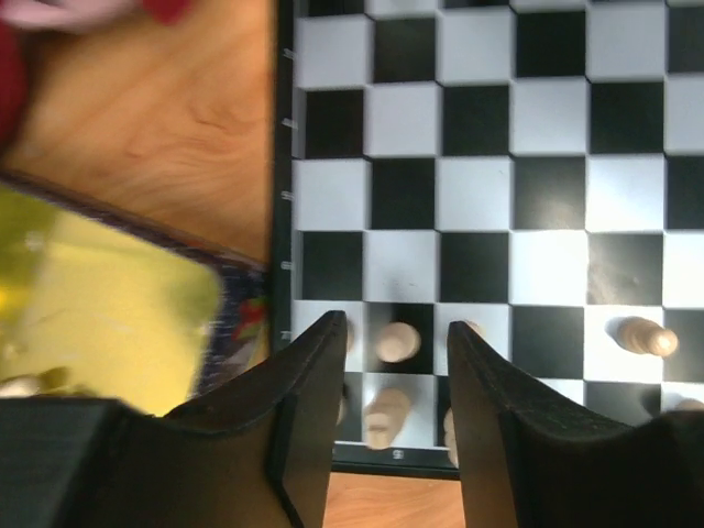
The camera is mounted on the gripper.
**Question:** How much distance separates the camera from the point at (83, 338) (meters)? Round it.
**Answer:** approximately 0.26m

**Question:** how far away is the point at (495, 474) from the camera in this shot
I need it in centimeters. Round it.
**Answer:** approximately 8cm

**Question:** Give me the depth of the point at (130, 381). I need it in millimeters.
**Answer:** approximately 251mm

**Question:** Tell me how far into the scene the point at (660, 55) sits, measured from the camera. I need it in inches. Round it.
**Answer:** approximately 7in

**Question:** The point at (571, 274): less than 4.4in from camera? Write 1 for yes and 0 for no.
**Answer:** 0

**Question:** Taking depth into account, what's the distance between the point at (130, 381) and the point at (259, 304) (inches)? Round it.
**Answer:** approximately 3in

